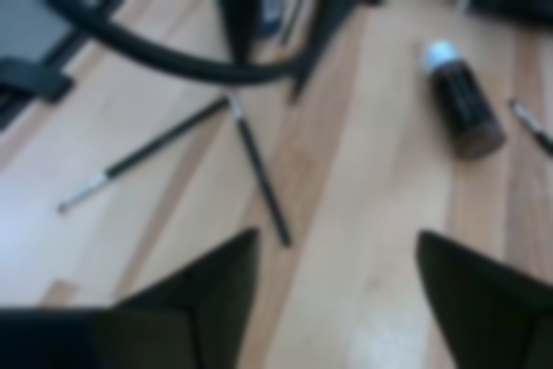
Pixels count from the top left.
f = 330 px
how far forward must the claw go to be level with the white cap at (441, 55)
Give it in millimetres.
approx. 192 mm
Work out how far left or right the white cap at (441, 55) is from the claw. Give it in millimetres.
right: 96 mm
